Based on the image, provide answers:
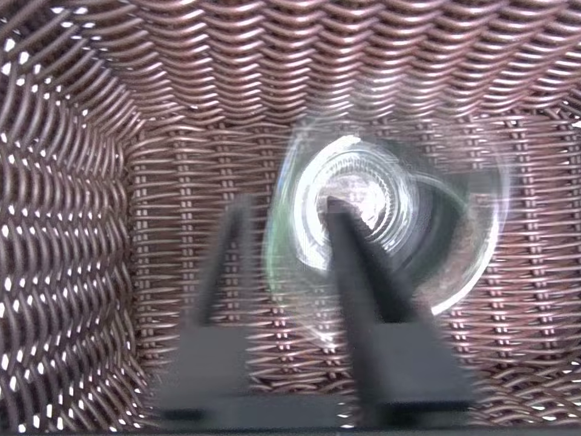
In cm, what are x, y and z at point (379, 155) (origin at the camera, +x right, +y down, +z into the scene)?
(4.4, -3.1, 19.8)

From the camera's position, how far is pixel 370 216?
0.633ft

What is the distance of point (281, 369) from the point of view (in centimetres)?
18.9

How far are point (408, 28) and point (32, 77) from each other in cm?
13.1

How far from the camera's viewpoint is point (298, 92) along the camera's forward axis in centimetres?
17.7

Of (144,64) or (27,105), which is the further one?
(144,64)

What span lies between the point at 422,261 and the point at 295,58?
0.114 meters

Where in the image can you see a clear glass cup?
[353, 175]

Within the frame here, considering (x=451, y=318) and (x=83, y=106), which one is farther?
(x=451, y=318)

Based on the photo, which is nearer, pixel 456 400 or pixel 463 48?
pixel 456 400

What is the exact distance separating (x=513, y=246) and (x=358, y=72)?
118mm

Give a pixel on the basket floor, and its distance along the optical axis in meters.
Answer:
(22, 212), 0.120 meters

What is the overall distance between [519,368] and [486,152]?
107 millimetres

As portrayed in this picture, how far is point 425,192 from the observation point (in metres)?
0.199

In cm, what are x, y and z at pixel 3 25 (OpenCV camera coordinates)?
(-8.4, -5.7, 10.7)

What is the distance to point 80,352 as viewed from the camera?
0.474 feet

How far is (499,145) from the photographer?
0.208 m

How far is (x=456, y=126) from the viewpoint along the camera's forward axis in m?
0.206

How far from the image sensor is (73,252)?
14.5 centimetres
